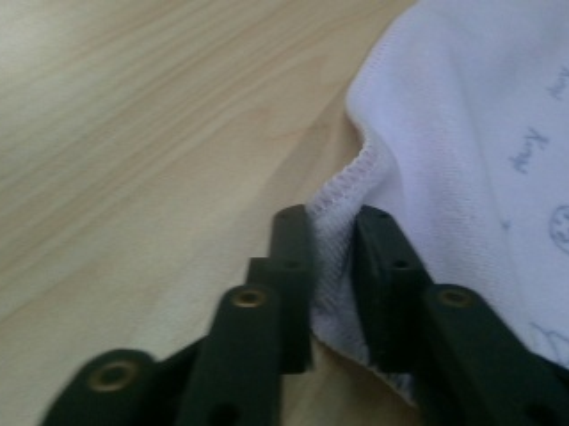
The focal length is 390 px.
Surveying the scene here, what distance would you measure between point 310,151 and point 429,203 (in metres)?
0.047

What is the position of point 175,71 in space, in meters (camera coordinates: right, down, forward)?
(-0.043, -0.056, 0.153)

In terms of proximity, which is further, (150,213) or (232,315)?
(150,213)

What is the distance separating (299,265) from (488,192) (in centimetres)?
8.8

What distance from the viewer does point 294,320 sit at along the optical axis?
0.076 metres

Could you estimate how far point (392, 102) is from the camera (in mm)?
158

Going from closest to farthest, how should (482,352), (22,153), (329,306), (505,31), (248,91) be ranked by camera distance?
(482,352), (329,306), (22,153), (248,91), (505,31)

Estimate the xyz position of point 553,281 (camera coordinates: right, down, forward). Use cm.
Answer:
(9.7, 2.5, 13.5)

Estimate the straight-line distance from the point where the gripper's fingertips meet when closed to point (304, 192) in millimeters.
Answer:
30

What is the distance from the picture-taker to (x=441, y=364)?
60mm

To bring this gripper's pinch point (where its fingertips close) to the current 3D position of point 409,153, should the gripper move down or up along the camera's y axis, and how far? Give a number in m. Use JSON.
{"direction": "up", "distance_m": 0.030}

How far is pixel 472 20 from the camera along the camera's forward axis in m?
0.189

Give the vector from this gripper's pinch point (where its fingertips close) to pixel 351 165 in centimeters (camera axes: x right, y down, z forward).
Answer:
(0.8, -2.2, 0.5)

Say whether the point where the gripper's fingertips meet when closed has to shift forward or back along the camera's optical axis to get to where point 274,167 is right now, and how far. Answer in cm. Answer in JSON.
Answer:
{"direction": "forward", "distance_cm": 2.9}

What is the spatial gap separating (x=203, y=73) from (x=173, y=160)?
4.3 cm

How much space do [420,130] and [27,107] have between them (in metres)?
0.141

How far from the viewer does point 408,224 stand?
0.127 metres

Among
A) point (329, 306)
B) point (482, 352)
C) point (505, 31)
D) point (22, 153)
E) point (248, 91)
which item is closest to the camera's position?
point (482, 352)

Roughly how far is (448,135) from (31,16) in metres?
0.166

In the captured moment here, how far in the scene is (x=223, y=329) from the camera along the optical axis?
0.204ft

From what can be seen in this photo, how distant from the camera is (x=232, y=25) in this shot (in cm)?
17.0

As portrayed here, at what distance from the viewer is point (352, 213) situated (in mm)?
105

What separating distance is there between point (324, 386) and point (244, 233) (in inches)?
2.14

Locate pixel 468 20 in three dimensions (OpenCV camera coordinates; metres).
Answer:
(0.092, -0.096, 0.189)

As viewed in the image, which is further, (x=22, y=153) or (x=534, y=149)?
(x=534, y=149)

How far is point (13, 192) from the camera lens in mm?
119
